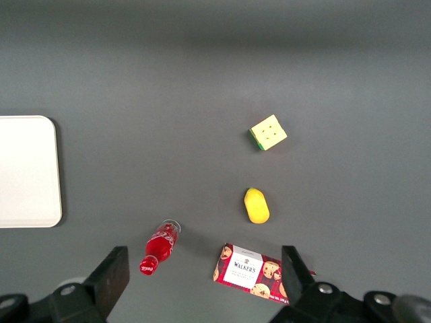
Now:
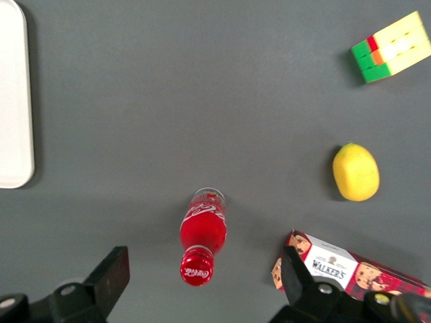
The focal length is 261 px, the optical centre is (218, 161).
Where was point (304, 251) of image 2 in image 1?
[228, 256]
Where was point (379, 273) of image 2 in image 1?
[277, 267]
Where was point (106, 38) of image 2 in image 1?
[101, 134]
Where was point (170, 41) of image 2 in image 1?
[139, 133]
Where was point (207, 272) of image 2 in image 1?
[152, 268]
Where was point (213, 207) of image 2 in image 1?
[165, 233]
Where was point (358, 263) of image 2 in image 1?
[263, 262]
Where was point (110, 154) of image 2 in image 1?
[107, 202]
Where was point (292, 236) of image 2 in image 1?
[223, 247]
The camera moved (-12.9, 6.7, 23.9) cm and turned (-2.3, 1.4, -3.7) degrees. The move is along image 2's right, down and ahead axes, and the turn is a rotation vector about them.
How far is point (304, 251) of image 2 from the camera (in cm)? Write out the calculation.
Match in image 1: (228, 256)
Lens distortion: small
Corrected for the turn = (228, 256) rotated by (2.3, -1.4, 3.7) degrees = (216, 245)
Parallax in x = 216 - 304 = -88 px
Pixels from centre = 216 - 218 = -2 px
Depth = (focal length * move right - pixels from centre * move ahead) / parallax = (261 * (-12.9) - (-2) * 23.9) / (-88) = (-3366.9 - (-47.8)) / (-88) = -3319.1 / (-88) = 37.7 cm
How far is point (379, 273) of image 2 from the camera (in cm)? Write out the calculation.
Match in image 1: (277, 267)
Lens distortion: small
Corrected for the turn = (277, 267) rotated by (2.3, -1.4, 3.7) degrees = (263, 258)
Parallax in x = 263 - 379 = -116 px
Pixels from centre = 263 - 218 = 45 px
Depth = (focal length * move right - pixels from centre * move ahead) / parallax = (261 * (-12.9) - 45 * 23.9) / (-116) = (-3366.9 - 1075.5) / (-116) = -4442.4 / (-116) = 38.3 cm
